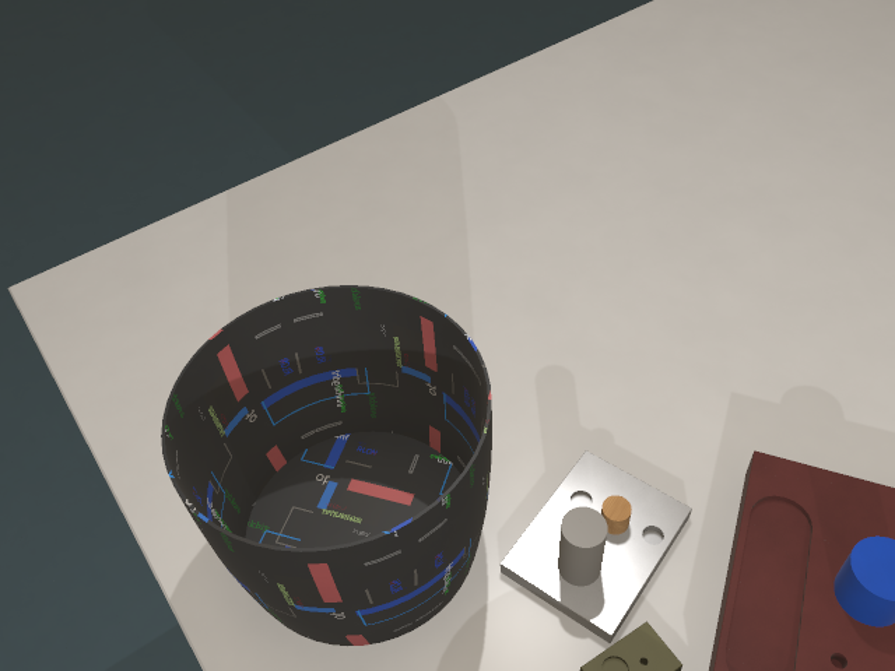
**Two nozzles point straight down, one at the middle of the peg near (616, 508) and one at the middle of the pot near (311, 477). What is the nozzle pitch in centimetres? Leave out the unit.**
20.2

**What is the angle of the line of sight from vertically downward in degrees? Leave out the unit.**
42

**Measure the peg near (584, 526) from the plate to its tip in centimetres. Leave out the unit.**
6.0

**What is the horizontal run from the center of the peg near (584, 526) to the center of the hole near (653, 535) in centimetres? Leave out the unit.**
6.4

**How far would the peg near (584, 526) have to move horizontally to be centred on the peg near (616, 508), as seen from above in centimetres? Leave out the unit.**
4.8

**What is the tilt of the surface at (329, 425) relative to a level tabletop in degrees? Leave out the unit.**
81

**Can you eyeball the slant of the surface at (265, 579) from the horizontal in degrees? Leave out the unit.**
88

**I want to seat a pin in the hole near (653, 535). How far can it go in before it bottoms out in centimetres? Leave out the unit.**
0.7

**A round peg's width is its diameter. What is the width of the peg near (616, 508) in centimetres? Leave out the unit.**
2.2

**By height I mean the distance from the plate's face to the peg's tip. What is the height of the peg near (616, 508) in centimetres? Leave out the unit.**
2.1

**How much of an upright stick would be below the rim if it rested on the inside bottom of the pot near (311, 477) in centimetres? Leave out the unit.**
16.7

